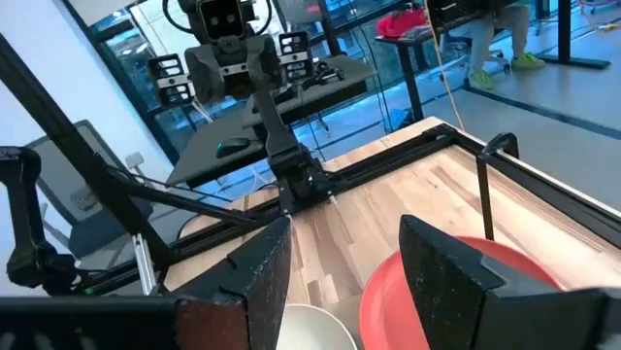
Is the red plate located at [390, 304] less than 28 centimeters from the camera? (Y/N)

N

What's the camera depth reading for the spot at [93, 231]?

201.4 centimeters

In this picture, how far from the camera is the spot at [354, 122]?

340.6 centimeters

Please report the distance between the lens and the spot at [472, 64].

319.0 centimeters

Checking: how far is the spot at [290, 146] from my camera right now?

65.7 centimeters

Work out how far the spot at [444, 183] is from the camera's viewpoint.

62.3 centimeters

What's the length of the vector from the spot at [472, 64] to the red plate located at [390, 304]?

344.3 centimeters

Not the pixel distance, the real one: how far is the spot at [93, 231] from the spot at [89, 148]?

178.3 centimeters

